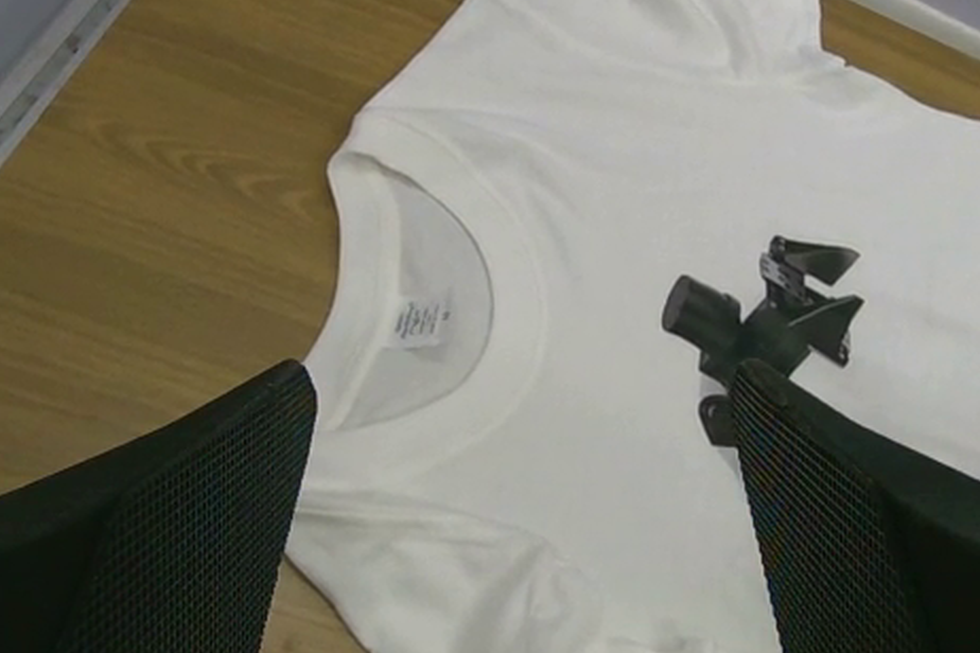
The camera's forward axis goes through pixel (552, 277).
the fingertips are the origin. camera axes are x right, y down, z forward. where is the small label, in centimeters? (-5.3, 0.0, 23.3)
